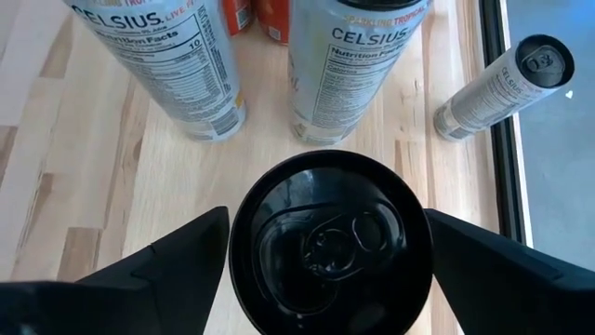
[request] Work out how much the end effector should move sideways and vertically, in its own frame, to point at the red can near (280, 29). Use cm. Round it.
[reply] Left: 3 cm, then up: 7 cm
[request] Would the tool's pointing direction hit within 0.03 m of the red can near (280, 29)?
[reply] No
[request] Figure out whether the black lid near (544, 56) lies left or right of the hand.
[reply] Right
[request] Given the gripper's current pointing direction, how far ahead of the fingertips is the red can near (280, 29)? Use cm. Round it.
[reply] ~17 cm
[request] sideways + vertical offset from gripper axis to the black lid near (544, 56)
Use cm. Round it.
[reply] Right: 21 cm, then up: 5 cm
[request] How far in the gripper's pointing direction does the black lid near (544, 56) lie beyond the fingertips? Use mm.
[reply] ~196 mm
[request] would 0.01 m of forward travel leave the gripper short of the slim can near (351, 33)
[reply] Yes
